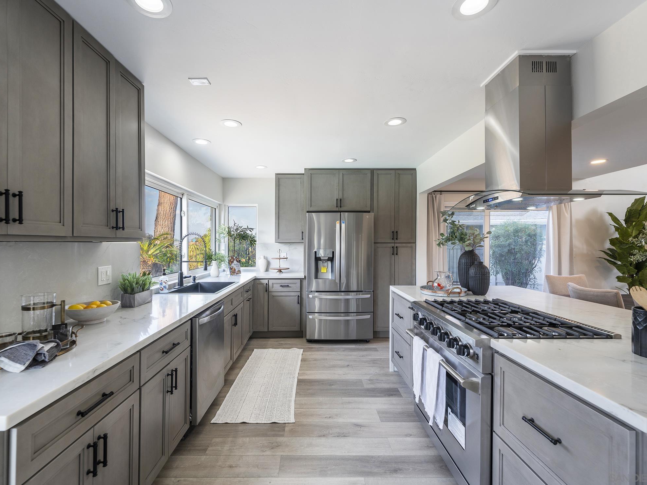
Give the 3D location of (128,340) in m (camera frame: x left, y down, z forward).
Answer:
(0.93, 0.46, 1.39)

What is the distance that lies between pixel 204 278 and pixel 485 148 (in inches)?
133

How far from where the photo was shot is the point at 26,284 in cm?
147

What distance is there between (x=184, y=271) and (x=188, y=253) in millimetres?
240

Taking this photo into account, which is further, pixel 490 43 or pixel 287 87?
pixel 287 87

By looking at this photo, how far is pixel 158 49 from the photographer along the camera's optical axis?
1.64 meters

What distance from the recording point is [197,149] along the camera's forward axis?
134 inches

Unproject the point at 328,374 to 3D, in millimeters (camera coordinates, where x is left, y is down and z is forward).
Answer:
(-47, 1364, 3015)

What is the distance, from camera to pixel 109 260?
6.93 ft

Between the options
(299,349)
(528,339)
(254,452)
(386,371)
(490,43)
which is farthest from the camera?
(299,349)

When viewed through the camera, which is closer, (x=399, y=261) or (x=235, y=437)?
(x=235, y=437)

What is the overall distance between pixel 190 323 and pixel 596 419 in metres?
2.06

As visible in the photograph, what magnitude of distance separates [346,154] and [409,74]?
5.93 ft

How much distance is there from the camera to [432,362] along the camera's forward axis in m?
1.77

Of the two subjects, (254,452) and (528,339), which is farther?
(254,452)

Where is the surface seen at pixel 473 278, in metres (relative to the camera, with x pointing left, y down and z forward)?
(-1.29, 0.31, 2.50)

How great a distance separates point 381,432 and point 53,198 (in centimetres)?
239

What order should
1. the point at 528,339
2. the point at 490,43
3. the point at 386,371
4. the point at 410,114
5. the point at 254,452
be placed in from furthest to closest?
the point at 386,371
the point at 410,114
the point at 254,452
the point at 490,43
the point at 528,339

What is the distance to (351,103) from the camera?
2.28m

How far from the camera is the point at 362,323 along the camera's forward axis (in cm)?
407

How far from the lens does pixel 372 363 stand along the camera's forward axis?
10.9ft

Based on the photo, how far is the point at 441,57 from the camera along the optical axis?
171 centimetres

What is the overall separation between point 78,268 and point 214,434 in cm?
144
